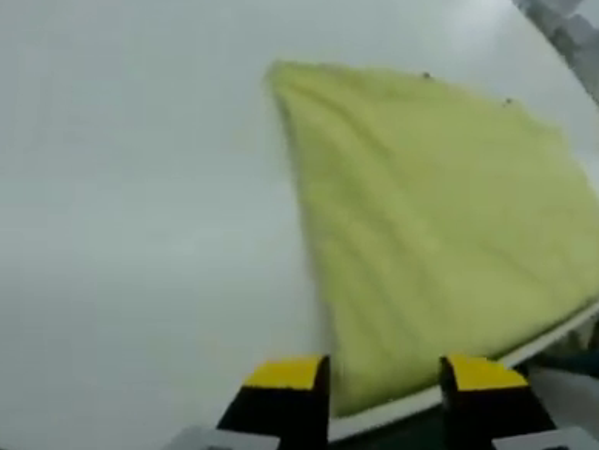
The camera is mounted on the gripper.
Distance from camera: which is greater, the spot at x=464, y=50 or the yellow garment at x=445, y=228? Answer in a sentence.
From the camera's viewpoint, the farther of the spot at x=464, y=50 and the yellow garment at x=445, y=228 is the spot at x=464, y=50.
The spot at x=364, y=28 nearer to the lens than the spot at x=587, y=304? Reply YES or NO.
NO
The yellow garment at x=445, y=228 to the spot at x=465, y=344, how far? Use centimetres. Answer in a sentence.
Measured in 3D, the distance from the yellow garment at x=445, y=228 to the spot at x=465, y=344 is 7.1 centimetres.
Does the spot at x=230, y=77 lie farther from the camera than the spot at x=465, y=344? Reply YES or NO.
YES
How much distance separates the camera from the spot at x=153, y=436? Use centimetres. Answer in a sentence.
Measured from the camera, the spot at x=153, y=436 is 10.0 centimetres away.
